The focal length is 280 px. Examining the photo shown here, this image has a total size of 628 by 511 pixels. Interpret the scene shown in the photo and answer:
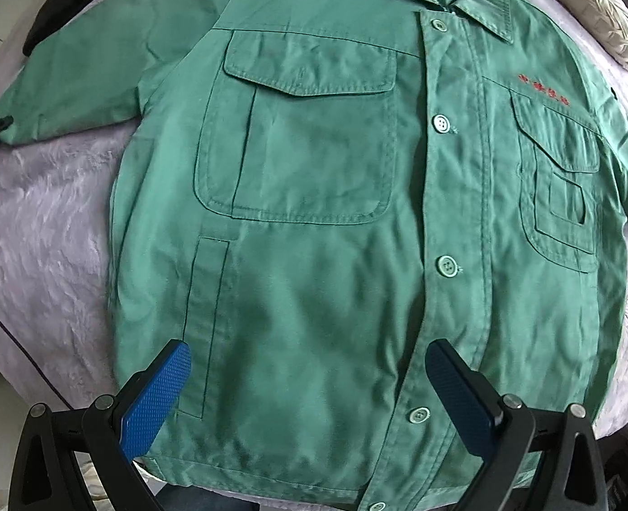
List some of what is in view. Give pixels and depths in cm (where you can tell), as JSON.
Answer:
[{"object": "green jacket", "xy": [314, 226], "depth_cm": 17.7}, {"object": "lilac bedspread", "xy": [43, 208]}]

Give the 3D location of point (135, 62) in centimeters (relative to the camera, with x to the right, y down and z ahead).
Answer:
(-16.7, -18.6, 17.4)

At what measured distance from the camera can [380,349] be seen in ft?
0.585

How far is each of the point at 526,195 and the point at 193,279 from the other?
0.267 meters

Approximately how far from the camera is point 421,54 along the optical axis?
0.171m

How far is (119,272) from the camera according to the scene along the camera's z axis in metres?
0.177

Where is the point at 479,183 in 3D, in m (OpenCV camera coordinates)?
(0.122, -0.053, 0.173)

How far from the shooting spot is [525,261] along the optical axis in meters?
0.171

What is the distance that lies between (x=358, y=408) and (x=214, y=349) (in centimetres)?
11.4

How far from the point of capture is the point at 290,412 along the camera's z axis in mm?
178

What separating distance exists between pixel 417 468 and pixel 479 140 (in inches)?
10.59

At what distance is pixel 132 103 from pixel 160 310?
183 millimetres

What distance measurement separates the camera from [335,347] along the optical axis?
0.591 feet

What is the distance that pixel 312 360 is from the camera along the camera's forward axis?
18.0 centimetres

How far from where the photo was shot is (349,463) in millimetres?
176
